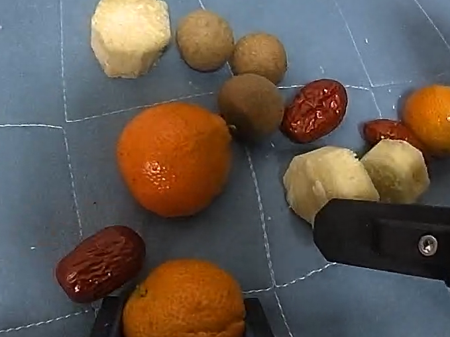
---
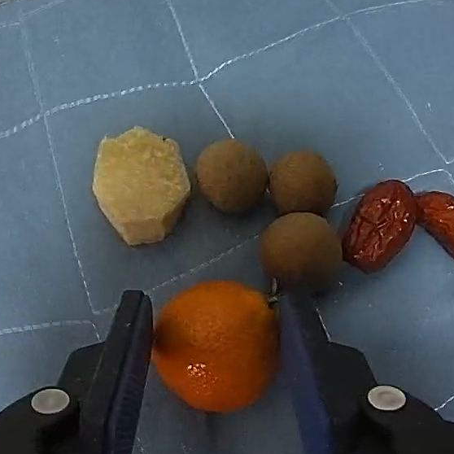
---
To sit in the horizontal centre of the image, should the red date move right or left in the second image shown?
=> Left
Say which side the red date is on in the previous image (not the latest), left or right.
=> Left
